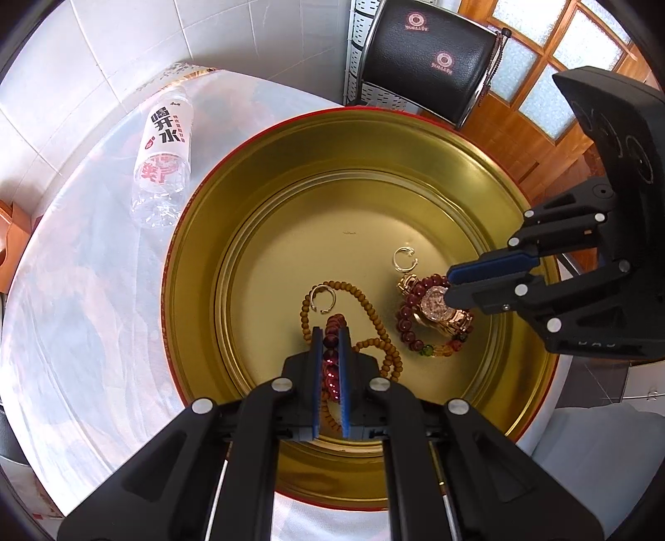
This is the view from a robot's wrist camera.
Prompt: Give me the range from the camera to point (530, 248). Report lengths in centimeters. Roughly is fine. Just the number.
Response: 11

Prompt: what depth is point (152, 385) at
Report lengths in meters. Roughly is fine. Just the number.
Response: 0.18

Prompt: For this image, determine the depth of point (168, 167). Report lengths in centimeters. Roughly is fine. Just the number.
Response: 19

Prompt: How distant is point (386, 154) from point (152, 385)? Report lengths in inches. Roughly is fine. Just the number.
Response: 12

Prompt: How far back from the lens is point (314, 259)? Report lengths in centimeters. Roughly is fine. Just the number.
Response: 21

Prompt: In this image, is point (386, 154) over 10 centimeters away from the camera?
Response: Yes

